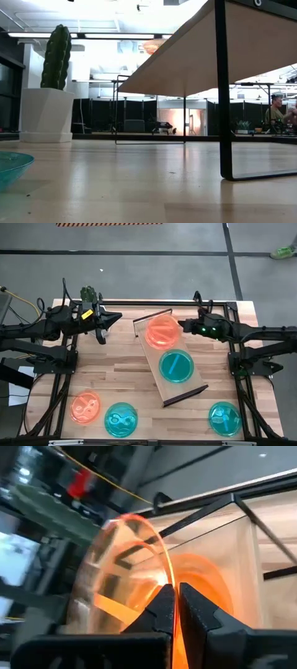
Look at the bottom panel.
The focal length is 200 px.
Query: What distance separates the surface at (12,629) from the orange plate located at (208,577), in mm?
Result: 3528 millimetres
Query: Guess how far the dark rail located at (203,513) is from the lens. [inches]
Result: 8 inches
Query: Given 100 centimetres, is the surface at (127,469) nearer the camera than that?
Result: no
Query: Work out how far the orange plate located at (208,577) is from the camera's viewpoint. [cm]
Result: 20 centimetres
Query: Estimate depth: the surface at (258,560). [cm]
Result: 17 centimetres
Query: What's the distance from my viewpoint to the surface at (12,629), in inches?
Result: 115 inches
